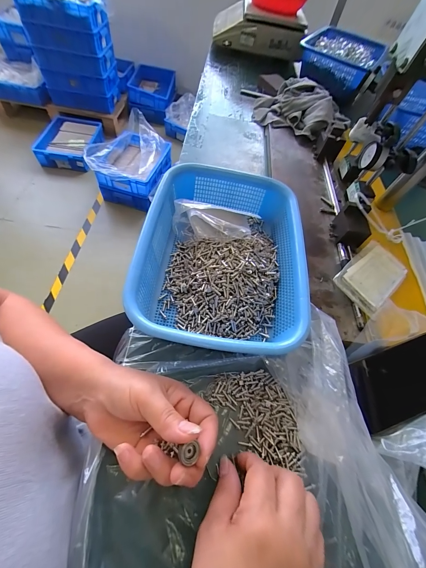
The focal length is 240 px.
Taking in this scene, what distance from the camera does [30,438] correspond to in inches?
7.67

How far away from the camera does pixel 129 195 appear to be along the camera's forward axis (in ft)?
4.635

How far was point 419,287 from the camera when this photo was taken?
388mm

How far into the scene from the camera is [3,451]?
17.0cm

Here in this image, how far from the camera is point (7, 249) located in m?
1.224

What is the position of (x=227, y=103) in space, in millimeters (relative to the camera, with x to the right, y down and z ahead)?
(40, -499, 672)

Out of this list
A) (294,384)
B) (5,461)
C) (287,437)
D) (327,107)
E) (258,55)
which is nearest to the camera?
(5,461)

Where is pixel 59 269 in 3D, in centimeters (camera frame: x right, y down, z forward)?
(-75.7, -7.3, 120.5)

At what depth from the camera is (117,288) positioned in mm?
1294

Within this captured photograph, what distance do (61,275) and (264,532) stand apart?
1.294 meters

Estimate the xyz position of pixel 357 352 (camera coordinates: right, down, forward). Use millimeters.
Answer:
(184, 87, 311)

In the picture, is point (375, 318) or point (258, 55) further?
point (258, 55)

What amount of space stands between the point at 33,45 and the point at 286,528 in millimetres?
2682

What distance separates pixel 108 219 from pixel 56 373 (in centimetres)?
137.1

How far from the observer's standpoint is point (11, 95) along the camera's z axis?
177.3 centimetres

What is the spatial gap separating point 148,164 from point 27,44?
57.16 inches

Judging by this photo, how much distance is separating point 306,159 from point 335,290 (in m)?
0.331

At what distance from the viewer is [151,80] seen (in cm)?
193.6

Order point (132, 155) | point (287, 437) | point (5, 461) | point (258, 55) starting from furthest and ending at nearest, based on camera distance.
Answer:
point (132, 155)
point (258, 55)
point (287, 437)
point (5, 461)

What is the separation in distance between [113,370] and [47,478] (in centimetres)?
9.1

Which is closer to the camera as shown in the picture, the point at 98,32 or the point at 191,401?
the point at 191,401

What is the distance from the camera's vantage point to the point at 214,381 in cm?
28.9
